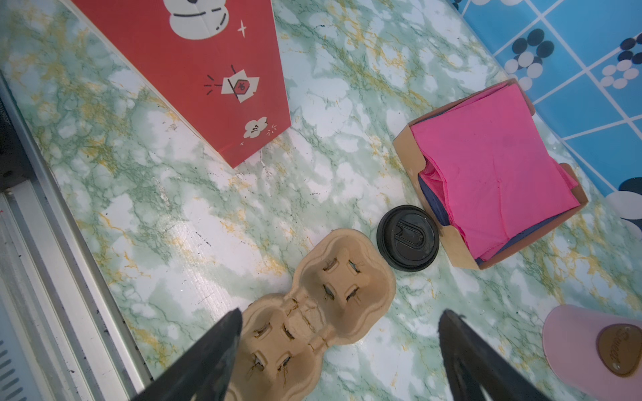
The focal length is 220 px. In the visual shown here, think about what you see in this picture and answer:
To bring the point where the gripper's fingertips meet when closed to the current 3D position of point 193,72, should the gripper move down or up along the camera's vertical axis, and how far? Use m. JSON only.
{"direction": "up", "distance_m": 0.142}

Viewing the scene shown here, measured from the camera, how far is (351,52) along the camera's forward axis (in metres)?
0.40

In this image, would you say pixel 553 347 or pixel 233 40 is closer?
pixel 233 40

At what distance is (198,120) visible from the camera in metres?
0.22

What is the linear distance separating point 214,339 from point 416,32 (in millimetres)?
529

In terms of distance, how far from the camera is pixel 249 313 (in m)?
0.24

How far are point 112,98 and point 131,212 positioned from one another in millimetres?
161

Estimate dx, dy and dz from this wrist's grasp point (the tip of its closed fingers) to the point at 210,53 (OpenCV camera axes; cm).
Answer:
(-9.8, -15.5, 8.0)

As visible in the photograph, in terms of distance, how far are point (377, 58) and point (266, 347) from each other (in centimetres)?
45.0

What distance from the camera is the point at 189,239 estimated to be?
0.30 meters

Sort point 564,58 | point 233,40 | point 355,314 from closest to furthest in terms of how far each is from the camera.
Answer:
point 233,40, point 355,314, point 564,58

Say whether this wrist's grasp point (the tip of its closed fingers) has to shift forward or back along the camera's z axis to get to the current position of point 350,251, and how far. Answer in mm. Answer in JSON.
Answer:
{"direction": "forward", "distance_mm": 186}

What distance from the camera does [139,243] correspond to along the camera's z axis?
28.9cm

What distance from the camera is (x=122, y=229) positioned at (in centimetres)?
28.9

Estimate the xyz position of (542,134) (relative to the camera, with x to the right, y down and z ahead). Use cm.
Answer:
(39.0, -10.7, 41.9)

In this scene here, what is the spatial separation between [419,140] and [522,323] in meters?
0.31

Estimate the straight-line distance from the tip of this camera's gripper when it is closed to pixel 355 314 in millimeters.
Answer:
189

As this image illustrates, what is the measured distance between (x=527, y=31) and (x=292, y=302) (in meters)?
0.57

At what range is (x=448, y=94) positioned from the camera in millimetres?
411

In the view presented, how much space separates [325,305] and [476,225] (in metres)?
0.23

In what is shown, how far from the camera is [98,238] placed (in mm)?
283

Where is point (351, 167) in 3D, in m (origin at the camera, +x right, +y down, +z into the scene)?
(0.029, -0.042, 0.354)

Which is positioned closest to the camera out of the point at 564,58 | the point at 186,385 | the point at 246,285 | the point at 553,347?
the point at 186,385

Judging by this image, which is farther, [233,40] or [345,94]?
[345,94]

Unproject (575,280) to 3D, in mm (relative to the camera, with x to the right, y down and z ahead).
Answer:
(404, 132, 374)

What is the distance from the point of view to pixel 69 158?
297 millimetres
